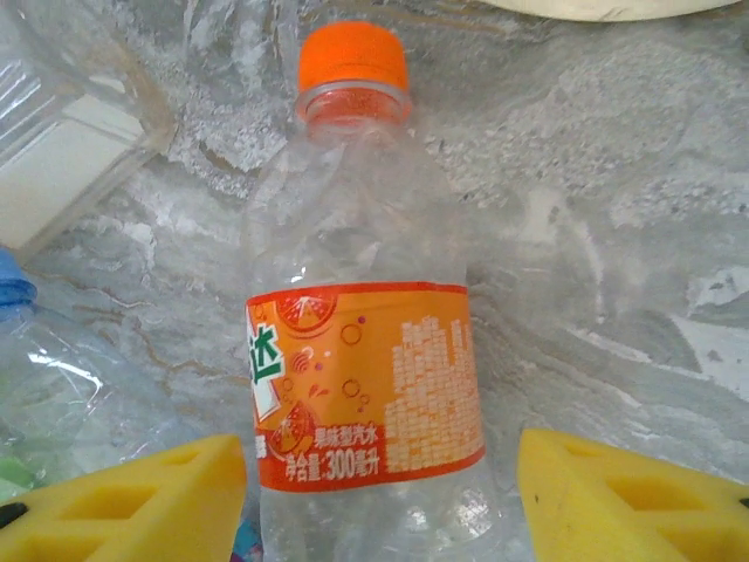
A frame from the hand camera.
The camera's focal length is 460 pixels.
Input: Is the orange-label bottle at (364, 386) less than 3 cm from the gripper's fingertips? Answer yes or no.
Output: Yes
